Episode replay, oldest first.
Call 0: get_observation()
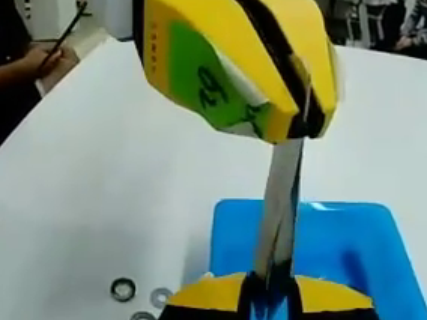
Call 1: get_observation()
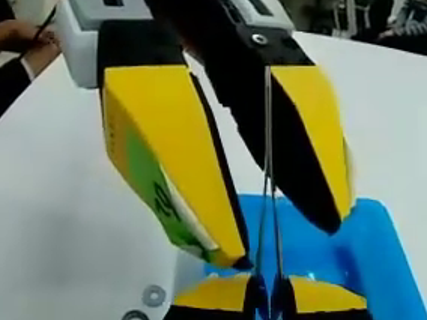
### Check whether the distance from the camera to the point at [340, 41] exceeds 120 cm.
no

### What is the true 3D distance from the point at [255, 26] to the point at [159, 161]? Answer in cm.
6.3

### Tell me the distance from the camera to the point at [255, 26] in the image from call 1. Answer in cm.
10.4

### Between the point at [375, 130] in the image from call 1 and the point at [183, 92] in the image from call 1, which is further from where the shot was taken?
point at [375, 130] in the image from call 1

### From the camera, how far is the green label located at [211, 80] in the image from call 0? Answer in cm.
6.1

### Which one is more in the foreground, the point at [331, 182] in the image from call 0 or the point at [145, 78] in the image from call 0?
point at [331, 182] in the image from call 0

